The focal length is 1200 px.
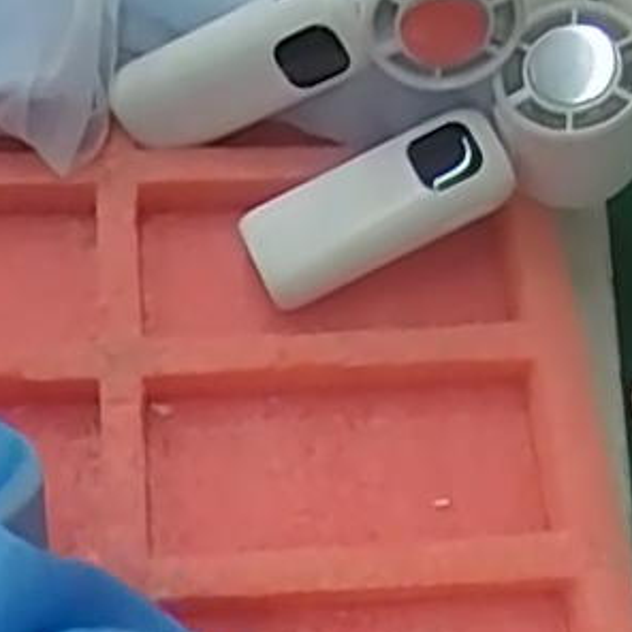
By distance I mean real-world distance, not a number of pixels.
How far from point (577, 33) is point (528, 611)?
203 mm

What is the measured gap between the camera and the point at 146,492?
405 mm

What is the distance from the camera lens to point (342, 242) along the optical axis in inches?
17.52

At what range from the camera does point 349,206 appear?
445 mm

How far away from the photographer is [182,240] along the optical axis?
465 millimetres

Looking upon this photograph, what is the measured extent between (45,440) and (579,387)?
190mm

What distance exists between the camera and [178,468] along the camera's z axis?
1.380 feet

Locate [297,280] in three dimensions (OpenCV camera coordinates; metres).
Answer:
(-0.007, -0.013, 0.445)

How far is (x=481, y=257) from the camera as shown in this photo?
1.472ft

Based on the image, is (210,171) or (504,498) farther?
(210,171)

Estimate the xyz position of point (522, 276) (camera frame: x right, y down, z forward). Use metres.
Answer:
(0.076, -0.014, 0.444)

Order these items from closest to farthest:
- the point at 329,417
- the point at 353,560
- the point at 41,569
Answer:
the point at 41,569
the point at 353,560
the point at 329,417

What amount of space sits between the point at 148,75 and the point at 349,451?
0.163m

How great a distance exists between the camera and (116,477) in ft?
1.314

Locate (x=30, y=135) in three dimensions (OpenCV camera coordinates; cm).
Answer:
(-10.6, -6.6, 45.4)

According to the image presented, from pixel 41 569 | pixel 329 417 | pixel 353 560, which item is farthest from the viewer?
pixel 329 417

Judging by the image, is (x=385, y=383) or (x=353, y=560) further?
(x=385, y=383)

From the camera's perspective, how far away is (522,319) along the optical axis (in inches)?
17.46

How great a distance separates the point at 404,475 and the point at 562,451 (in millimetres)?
56

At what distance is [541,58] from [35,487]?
0.761 ft

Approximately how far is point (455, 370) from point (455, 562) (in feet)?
0.254

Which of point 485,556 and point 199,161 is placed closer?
point 485,556

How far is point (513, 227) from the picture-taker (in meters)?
0.448
